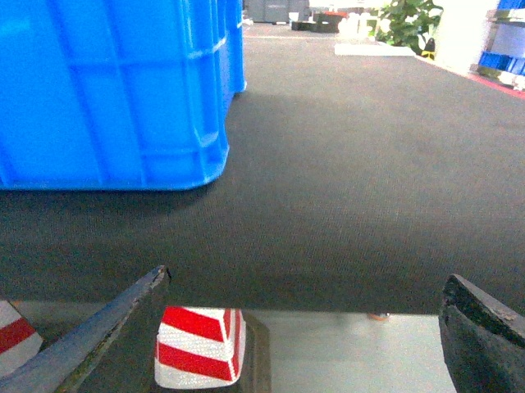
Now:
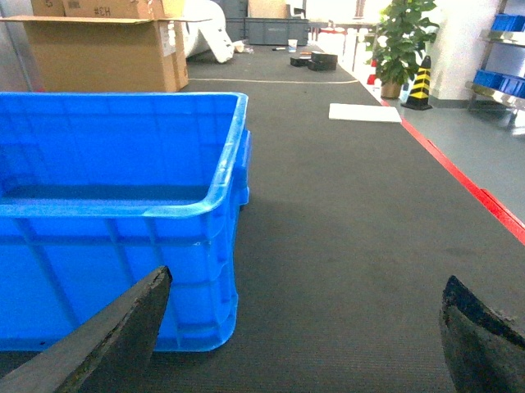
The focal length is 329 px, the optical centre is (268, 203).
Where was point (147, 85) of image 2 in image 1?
hidden
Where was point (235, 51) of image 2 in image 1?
hidden
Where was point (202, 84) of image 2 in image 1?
hidden
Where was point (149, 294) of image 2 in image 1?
on the gripper
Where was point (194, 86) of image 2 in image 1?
hidden
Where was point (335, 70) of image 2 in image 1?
[338, 32]
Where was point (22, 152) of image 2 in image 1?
out of view
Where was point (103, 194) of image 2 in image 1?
hidden
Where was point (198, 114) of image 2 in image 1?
out of view
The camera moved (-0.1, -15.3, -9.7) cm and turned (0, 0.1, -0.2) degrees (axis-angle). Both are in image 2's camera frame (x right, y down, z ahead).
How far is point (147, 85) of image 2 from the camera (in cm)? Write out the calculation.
Match in image 1: hidden, so can't triangulate
Depth by eye ≈ 113.0 cm
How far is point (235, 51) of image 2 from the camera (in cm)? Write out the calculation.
Match in image 1: hidden, so can't triangulate
Depth by eye ≈ 224.2 cm
